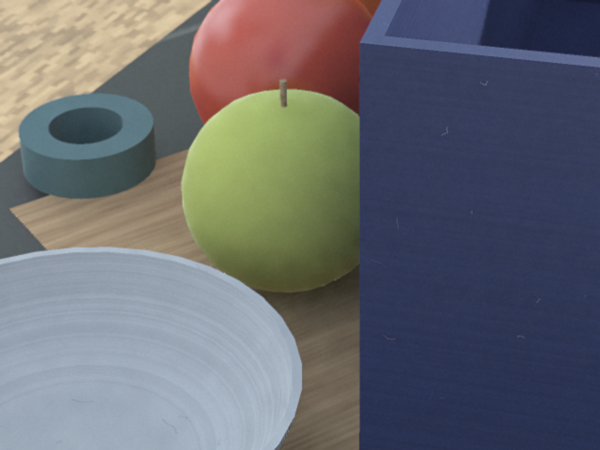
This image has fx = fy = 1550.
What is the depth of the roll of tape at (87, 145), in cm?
65.3
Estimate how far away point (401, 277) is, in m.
0.422
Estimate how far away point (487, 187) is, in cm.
40.0
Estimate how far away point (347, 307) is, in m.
0.581
